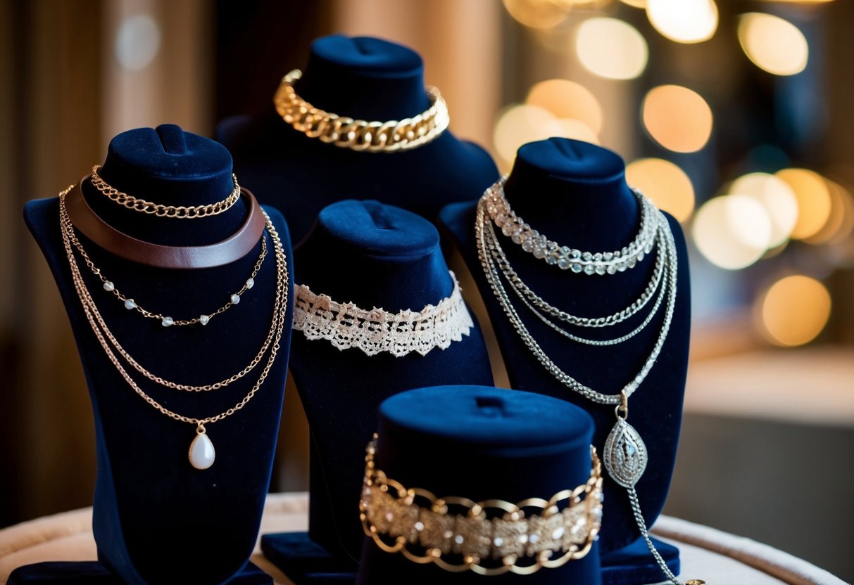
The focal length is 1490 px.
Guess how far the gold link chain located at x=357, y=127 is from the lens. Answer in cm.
103.6
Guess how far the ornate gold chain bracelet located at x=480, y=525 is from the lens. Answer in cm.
73.8
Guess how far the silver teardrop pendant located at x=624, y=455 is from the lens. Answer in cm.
92.4
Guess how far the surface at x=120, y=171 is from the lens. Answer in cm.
85.2
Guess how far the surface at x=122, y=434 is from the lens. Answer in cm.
82.9
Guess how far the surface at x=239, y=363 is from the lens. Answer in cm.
87.1
